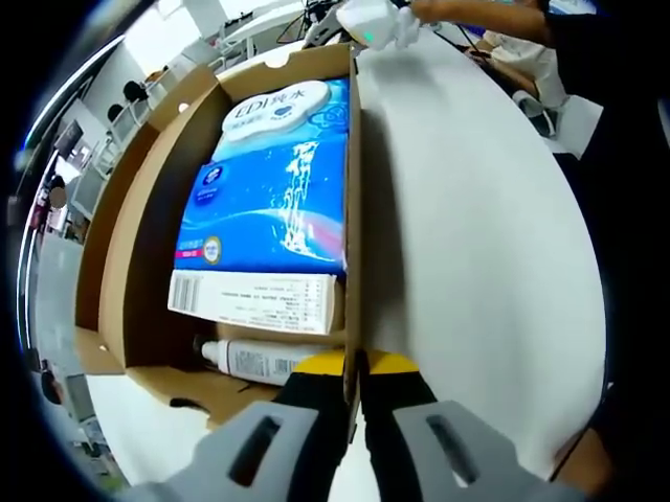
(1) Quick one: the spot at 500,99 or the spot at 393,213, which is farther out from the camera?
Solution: The spot at 500,99
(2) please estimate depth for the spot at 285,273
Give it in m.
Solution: About 0.113 m
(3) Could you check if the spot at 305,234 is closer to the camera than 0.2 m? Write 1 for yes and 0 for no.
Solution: 1
